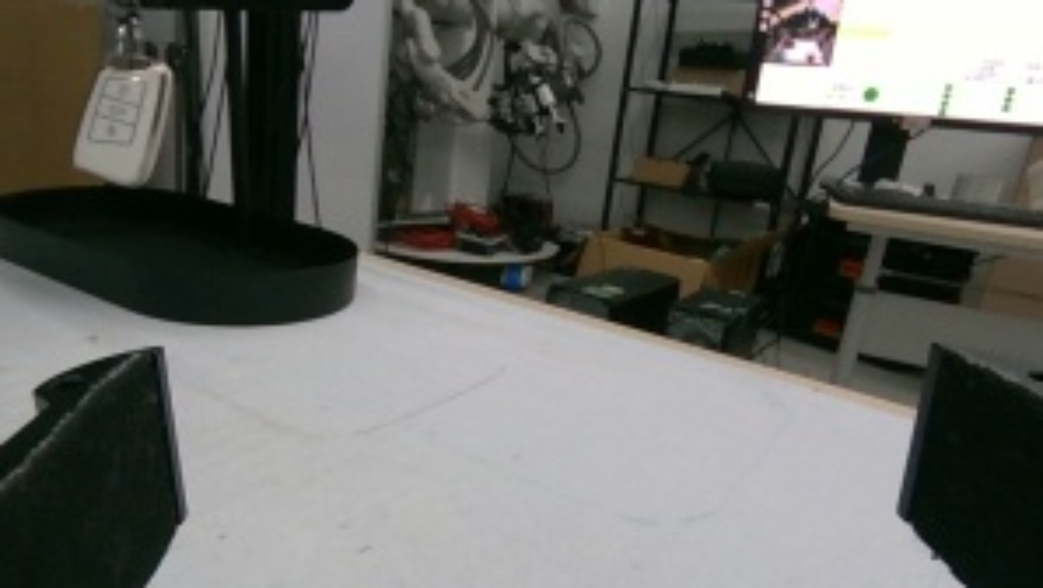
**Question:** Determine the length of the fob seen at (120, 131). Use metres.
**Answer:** 0.062 metres

